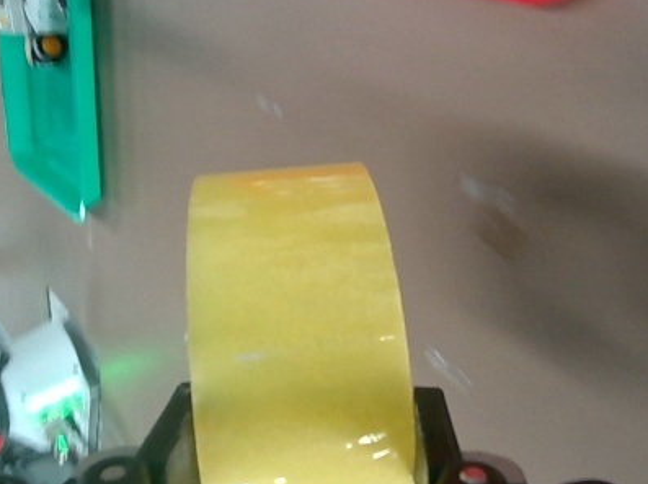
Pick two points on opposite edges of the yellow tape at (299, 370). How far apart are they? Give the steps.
Physical size ≈ 4.6 cm
Opposite edges: (191, 371), (407, 352)
Apparent size = √((407 - 191)² + (371 - 352)²) = 217 px
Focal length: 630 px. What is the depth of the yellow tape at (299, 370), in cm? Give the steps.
Distance = focal length · physical size / apparent size = 630 · 4.6 / 217 = 13.4 cm
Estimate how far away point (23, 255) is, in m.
1.096
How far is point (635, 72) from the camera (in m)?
0.301
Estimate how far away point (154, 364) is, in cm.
78.5
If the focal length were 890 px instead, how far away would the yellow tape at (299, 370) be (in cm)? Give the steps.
Distance = focal length · physical size / apparent size = 890 · 4.6 / 217 = 18.9 cm
